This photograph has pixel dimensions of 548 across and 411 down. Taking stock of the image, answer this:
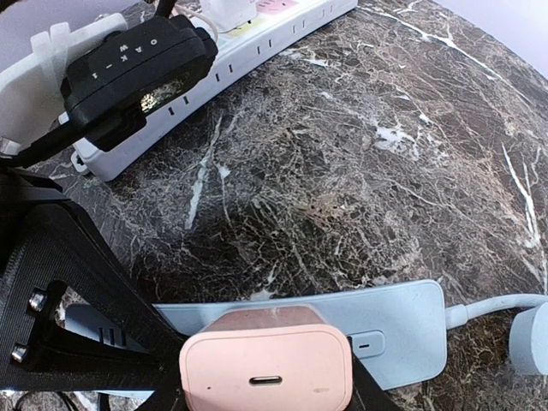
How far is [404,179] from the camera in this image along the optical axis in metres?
0.16

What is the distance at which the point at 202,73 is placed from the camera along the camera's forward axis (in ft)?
0.31

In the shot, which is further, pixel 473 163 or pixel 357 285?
pixel 473 163

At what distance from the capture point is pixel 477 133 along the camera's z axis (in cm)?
17.4

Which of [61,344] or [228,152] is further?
[228,152]

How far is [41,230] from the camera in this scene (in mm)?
62

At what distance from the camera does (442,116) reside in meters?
0.18

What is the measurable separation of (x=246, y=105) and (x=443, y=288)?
173mm

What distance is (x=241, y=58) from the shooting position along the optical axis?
0.650 feet

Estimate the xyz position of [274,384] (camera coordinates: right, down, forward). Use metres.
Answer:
(0.002, 0.043, 0.063)

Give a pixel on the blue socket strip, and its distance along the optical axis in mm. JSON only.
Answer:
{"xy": [398, 330], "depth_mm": 101}

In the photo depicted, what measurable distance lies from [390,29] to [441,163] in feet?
0.53

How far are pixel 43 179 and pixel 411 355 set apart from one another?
0.17 m

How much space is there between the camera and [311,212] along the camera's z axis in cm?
16.1

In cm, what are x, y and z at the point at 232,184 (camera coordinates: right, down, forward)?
(-2.0, -1.3, 17.3)

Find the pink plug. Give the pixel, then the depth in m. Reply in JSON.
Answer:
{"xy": [265, 368], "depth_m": 0.063}

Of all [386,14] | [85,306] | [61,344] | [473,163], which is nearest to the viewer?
[61,344]

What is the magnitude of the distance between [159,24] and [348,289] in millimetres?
140

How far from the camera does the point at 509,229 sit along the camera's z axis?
0.464 feet
